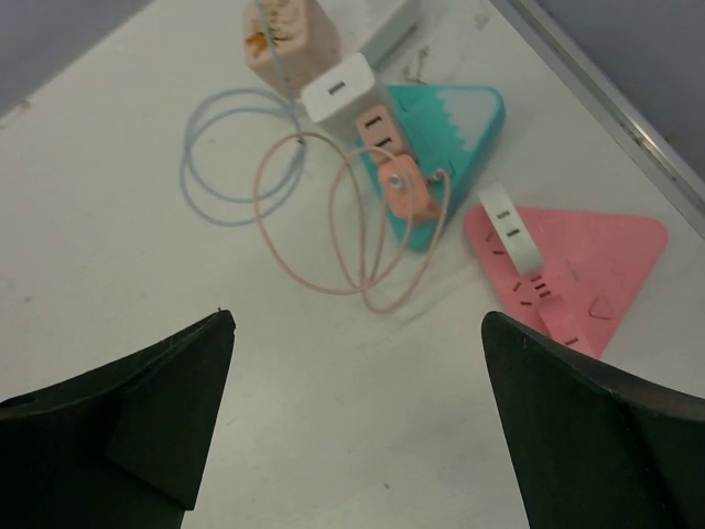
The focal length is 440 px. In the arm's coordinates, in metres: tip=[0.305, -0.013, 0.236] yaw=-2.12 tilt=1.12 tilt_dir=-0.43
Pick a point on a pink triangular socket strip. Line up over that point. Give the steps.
Pink triangular socket strip: at (600, 256)
Going straight down, the gripper lands at: (424, 352)
Gap right in the image ≈ 0.126 m
Gap up in the image ≈ 0.061 m
Image right, in the arm's axes = (cos(yaw), sin(yaw)) = (cos(-2.12), sin(-2.12)) = (-0.522, -0.853)
Image up, in the arm's axes = (-sin(yaw), cos(yaw)) = (0.853, -0.522)
Move = gap right * image right + gap up * image up = 0.126 * (-0.522, -0.853) + 0.061 * (0.853, -0.522) = (-0.014, -0.139) m
Target = tip + move = (0.305, -0.013) + (-0.014, -0.139) = (0.291, -0.152) m
Distance to move = sqrt((-0.014)^2 + (-0.139)^2) = 0.140 m
Lined up to begin with (within 0.02 m)? 0.140 >= 0.02, so no
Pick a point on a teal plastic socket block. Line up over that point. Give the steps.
Teal plastic socket block: at (452, 123)
Going straight down, the gripper lands at: (424, 352)
Gap right in the image ≈ 0.032 m
Gap up in the image ≈ 0.166 m
Image right, in the arm's axes = (cos(yaw), sin(yaw)) = (cos(-2.12), sin(-2.12)) = (-0.522, -0.853)
Image up, in the arm's axes = (-sin(yaw), cos(yaw)) = (0.853, -0.522)
Move = gap right * image right + gap up * image up = 0.032 * (-0.522, -0.853) + 0.166 * (0.853, -0.522) = (0.125, -0.114) m
Target = tip + move = (0.305, -0.013) + (0.125, -0.114) = (0.430, -0.127) m
Distance to move = sqrt(0.125^2 + (-0.114)^2) = 0.169 m
Lined up to begin with (within 0.02 m)? 0.169 >= 0.02, so no
